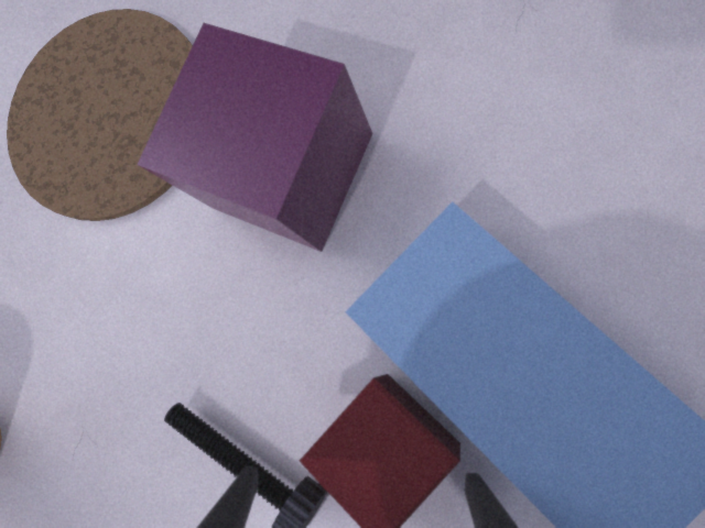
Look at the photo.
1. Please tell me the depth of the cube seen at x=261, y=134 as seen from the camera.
14.4 cm
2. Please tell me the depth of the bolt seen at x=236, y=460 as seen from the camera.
16.5 cm
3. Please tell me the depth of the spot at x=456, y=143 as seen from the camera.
18.0 cm
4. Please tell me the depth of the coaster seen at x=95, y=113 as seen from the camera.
20.9 cm
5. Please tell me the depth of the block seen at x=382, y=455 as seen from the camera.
13.8 cm
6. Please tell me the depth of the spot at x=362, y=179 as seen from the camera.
18.5 cm
